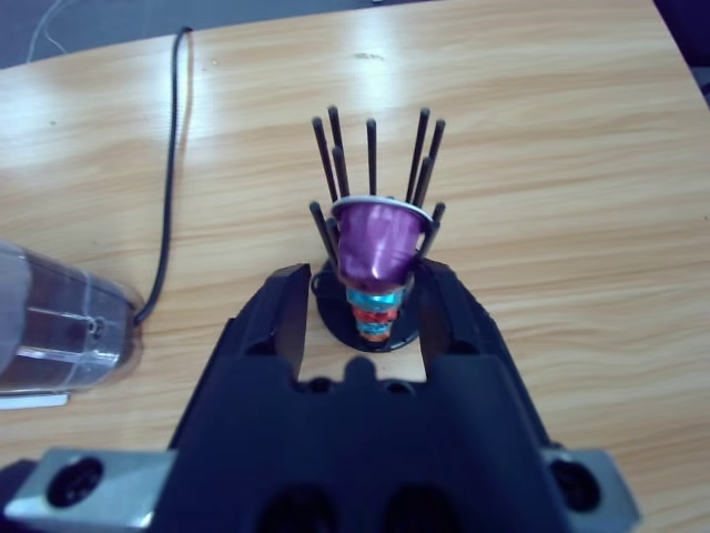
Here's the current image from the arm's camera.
depth excess of pixel (90, 230) over pixel (118, 315):
5.7 centimetres
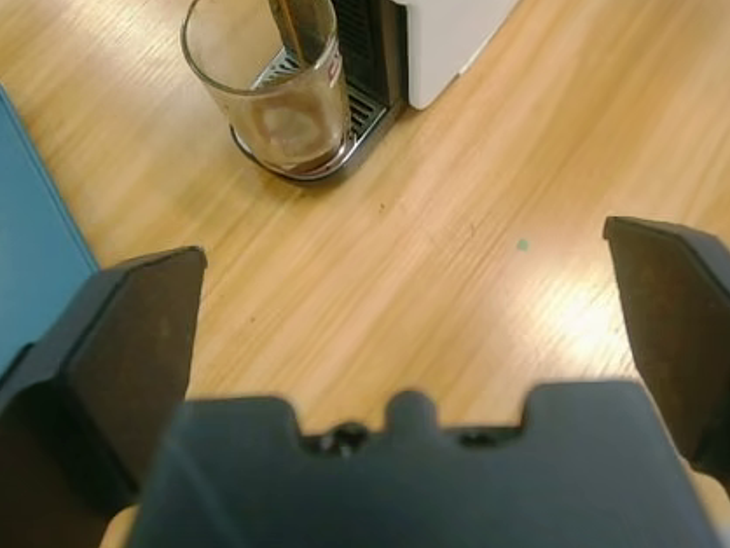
depth excess of the little dark coffee at (294, 143) over pixel (121, 416):
20.1 centimetres
